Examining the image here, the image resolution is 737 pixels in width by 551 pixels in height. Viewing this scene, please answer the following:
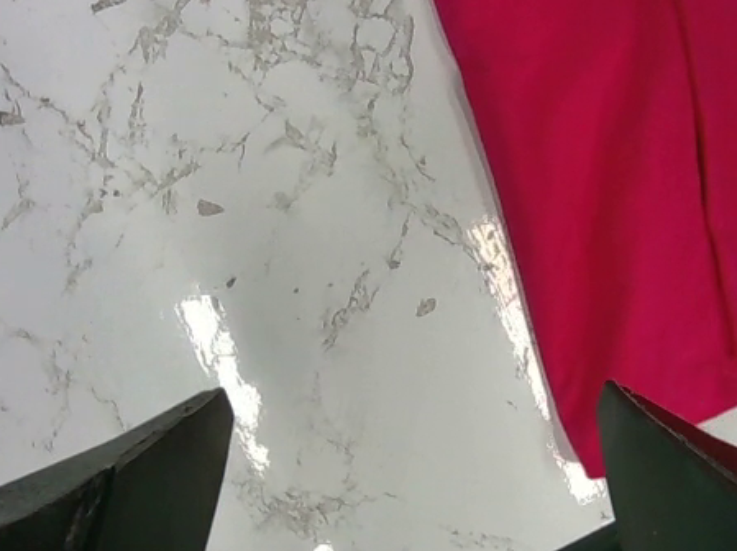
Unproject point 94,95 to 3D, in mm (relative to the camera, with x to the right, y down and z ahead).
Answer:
(-113, -74, 280)

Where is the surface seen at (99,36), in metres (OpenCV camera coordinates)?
(-0.110, -0.097, 0.279)

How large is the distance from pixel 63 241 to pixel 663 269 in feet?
0.879

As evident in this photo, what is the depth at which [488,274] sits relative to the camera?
0.297 meters

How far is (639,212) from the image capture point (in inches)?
11.59

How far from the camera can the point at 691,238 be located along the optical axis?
29.8cm

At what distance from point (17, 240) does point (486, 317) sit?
20.4cm

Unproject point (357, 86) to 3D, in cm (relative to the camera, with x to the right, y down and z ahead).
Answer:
(-0.4, -8.2, 28.9)

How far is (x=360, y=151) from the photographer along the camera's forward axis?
290 mm

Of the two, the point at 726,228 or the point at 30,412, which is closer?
the point at 30,412

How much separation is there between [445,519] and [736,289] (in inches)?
7.14

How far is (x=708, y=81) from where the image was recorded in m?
0.297

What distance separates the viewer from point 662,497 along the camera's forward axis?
104 millimetres

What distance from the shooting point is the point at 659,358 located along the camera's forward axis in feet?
0.974

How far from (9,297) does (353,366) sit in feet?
0.483

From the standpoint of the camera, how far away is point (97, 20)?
27.9 cm

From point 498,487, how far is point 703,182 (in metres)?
0.178

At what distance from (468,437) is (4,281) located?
0.213 m

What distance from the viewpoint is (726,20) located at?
293mm
